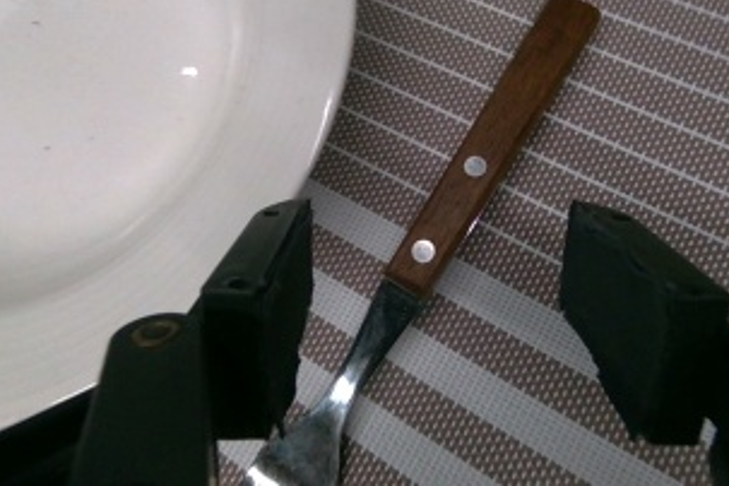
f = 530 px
Taking its longest dimension, the brown wooden handle at (554,39) measures about 9.7 cm.
The camera sees the plate at (116,44) at a depth of 17.8 cm.
From the image, the width of the brown wooden handle at (554,39) is estimated at 1.5 cm.
The Euclidean distance from the brown wooden handle at (554,39) to the plate at (116,44) measures 14.4 cm.
